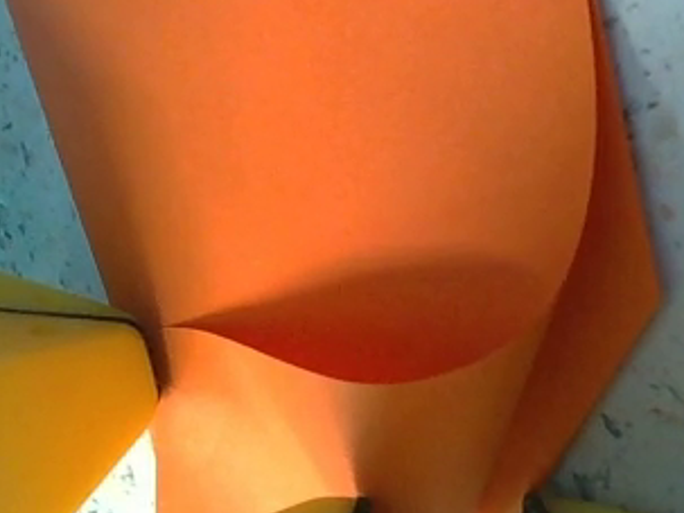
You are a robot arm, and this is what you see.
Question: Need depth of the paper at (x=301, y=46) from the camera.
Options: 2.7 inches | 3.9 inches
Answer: 3.9 inches

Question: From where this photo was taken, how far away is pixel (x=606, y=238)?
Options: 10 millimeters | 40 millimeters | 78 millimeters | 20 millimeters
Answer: 78 millimeters

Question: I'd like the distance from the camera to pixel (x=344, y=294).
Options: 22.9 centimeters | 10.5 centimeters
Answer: 10.5 centimeters

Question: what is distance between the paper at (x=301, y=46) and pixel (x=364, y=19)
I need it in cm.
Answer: 1.0 centimeters

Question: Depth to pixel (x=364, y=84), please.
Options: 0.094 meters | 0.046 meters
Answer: 0.094 meters

